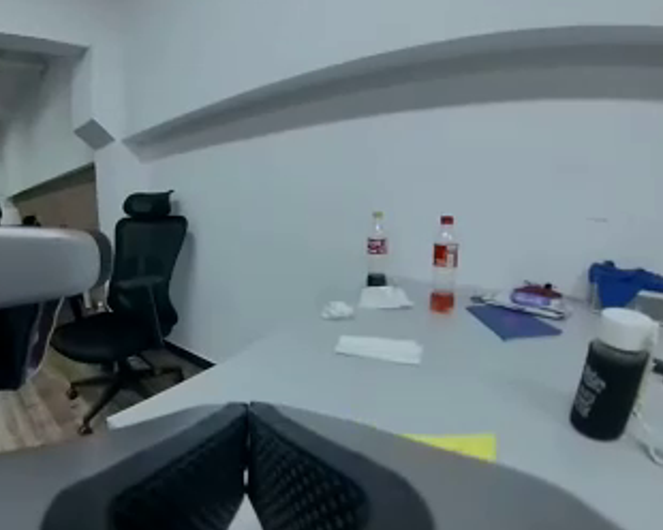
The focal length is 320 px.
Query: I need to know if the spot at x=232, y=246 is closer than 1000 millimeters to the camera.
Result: no
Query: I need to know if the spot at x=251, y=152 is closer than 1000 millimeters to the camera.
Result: no
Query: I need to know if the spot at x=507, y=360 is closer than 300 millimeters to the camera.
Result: no
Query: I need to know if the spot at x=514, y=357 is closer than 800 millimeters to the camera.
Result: yes
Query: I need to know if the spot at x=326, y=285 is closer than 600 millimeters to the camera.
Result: no
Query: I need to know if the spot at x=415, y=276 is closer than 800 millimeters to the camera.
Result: no
